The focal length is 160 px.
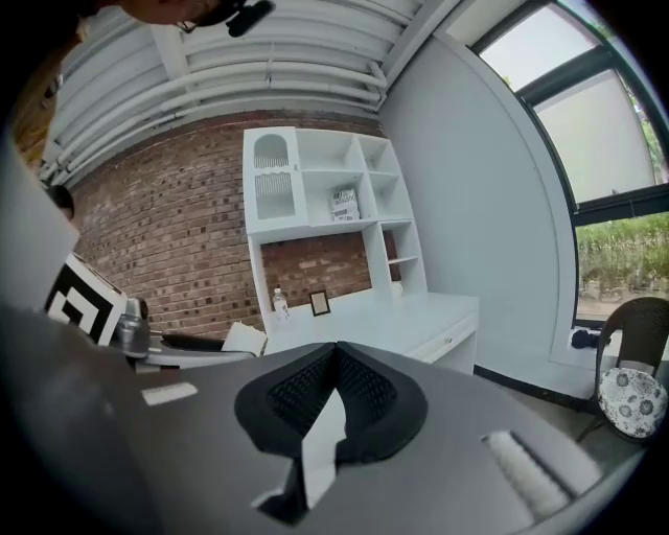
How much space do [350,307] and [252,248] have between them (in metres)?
0.677

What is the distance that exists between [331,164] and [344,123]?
643 millimetres

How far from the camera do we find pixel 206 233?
2.831ft

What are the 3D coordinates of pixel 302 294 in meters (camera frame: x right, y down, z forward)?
(-0.216, 0.203, 1.029)

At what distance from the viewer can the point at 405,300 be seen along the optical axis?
89.9cm

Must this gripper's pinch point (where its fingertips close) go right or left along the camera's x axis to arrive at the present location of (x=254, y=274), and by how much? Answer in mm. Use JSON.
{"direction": "left", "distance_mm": 360}

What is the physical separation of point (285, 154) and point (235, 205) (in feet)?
1.615

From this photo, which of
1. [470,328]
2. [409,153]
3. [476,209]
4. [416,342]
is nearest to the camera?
[416,342]

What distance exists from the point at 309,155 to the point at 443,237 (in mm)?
1142

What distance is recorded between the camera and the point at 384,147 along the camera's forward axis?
1009 mm

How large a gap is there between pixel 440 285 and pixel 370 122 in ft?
5.704

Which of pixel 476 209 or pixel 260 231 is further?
pixel 476 209

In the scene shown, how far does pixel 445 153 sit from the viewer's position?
2.692ft

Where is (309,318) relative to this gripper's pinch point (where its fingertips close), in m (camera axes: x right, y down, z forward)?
(-0.145, 0.280, 0.818)

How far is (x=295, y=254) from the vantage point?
102.9 centimetres

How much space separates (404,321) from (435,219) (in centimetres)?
84.7

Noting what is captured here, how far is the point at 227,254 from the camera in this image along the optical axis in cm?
90.1

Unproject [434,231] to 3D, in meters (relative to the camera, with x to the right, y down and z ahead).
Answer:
(0.758, -0.247, 1.071)

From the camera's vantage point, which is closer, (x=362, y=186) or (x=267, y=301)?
(x=267, y=301)

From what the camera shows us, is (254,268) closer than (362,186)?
Yes

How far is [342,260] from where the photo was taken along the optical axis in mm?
1122

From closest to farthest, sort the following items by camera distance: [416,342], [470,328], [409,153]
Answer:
[416,342]
[470,328]
[409,153]

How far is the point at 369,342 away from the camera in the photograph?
20.43 inches

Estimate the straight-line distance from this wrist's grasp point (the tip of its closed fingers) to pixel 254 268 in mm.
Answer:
674

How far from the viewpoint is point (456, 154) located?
75.8 cm

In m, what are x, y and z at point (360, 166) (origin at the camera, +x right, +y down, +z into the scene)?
(0.161, -0.622, 0.906)

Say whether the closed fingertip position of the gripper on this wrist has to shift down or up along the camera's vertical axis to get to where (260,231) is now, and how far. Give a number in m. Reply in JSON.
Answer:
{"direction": "up", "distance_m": 0.203}
